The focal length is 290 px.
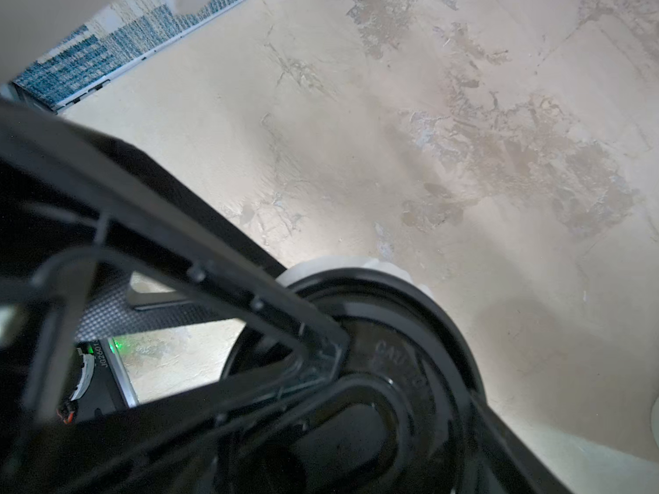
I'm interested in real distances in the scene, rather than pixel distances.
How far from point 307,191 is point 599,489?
0.342 meters

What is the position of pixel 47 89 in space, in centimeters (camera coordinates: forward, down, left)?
(39.8, -19.0, 36.2)

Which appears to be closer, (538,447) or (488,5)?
(538,447)

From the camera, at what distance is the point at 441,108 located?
307 mm

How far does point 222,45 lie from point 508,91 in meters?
0.328

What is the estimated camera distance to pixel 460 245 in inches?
10.90

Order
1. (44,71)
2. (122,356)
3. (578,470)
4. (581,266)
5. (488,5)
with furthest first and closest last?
(44,71) → (488,5) → (122,356) → (581,266) → (578,470)

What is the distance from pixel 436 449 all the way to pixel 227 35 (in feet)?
1.391

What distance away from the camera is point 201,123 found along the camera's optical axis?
0.334 meters

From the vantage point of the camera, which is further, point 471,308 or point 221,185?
point 221,185

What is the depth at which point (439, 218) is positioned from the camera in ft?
0.932

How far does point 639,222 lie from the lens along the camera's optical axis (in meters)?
0.263

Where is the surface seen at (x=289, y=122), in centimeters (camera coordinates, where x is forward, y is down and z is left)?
(32.3, -12.6, 4.3)

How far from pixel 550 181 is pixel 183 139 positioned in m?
0.385

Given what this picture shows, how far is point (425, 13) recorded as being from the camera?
0.334m

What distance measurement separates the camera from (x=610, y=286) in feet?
0.837

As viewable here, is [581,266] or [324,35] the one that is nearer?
[581,266]

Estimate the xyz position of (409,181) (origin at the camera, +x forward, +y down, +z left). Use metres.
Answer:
(0.295, -0.062, -0.082)

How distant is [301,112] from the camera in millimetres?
324

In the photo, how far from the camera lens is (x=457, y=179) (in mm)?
290

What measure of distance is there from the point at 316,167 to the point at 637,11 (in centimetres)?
39.5

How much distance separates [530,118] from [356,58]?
19.7cm

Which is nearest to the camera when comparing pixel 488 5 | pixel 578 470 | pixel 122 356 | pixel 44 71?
pixel 578 470
